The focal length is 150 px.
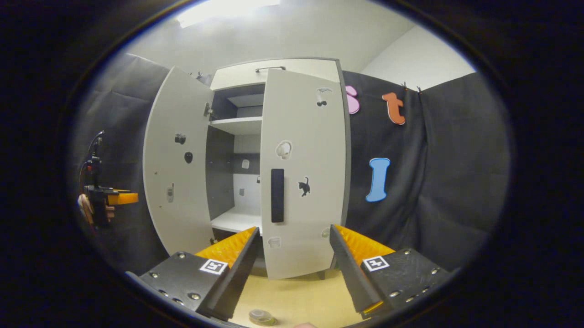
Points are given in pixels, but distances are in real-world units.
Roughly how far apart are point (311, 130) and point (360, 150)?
1.796 ft

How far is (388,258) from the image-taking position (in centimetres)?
6.3

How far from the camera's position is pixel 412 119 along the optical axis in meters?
0.73

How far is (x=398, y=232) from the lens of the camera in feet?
2.79

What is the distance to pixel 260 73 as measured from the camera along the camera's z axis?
484 mm

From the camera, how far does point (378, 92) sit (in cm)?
74.9

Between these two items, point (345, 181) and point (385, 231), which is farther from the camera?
point (385, 231)

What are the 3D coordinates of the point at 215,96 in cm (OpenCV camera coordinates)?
(-36.4, -38.1, 54.6)

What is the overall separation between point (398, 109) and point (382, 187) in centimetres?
62.7

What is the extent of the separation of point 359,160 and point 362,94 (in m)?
0.49

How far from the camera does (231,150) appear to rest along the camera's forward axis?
2.585 feet

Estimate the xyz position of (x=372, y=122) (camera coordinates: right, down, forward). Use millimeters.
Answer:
(500, -321, 778)

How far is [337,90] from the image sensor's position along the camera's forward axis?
405 millimetres

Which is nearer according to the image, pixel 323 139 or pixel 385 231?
pixel 323 139

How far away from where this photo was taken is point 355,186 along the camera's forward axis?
0.83 meters

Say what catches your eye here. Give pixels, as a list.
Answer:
- bright light [228, 9]
- white room wall [410, 59]

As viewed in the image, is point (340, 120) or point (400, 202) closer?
point (340, 120)

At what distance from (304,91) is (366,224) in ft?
3.21
